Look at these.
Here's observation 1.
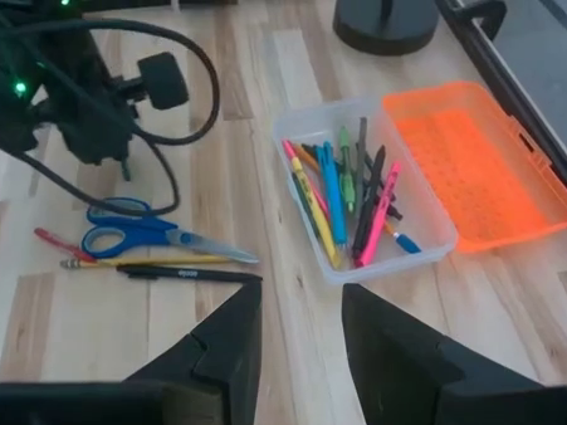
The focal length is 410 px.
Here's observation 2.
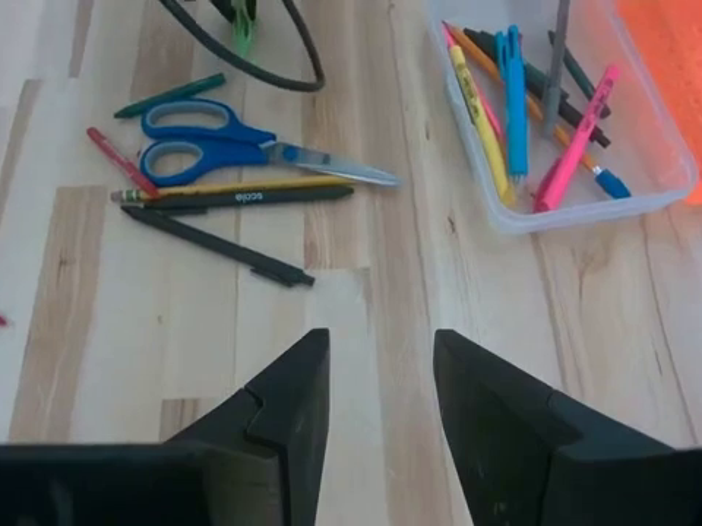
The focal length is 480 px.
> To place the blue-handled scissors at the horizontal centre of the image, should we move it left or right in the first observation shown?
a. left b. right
b. right
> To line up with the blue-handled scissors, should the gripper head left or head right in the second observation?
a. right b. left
b. left
